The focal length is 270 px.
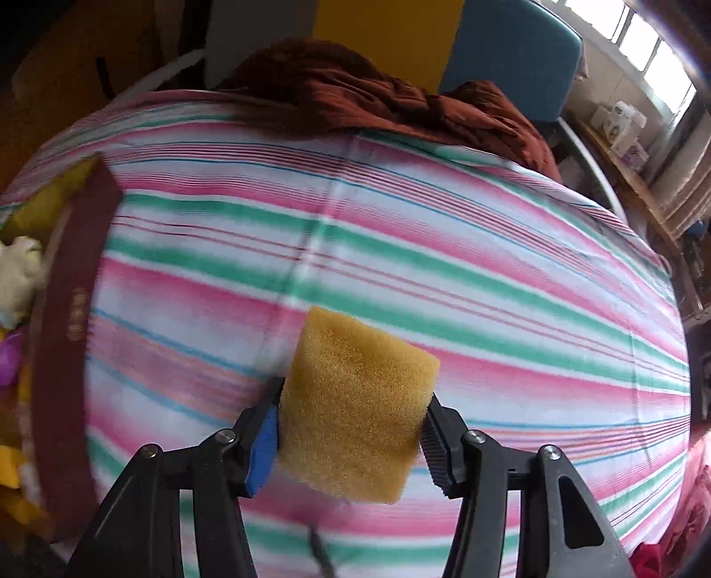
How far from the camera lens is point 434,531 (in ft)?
0.363

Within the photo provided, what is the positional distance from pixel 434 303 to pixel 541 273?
12.2 centimetres

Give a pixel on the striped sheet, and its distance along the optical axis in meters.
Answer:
(400, 249), 0.179 meters

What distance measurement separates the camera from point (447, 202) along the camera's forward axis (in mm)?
207

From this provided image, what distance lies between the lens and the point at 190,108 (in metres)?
0.236

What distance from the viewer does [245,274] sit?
0.508 feet

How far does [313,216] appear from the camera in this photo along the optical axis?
0.587 ft

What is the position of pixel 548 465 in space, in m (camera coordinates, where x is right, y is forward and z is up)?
(0.059, 0.054, -0.046)

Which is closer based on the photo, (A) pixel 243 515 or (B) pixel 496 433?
(A) pixel 243 515

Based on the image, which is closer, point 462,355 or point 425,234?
point 462,355

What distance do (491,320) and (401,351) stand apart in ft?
0.353

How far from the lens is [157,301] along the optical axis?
14.0 cm

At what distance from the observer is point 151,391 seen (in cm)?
11.9

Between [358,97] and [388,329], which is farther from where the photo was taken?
[358,97]

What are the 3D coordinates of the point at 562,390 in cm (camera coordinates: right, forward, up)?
(16.4, 15.6, -6.1)

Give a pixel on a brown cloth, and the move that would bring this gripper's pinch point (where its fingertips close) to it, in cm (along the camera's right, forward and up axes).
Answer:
(378, 102), offset (2.6, 6.8, 22.8)

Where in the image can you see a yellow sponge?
[356, 409]

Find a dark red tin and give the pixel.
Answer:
(67, 311)

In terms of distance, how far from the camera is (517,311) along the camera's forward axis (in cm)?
17.6

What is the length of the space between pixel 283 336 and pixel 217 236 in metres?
0.084

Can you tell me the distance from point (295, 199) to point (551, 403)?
23.9cm
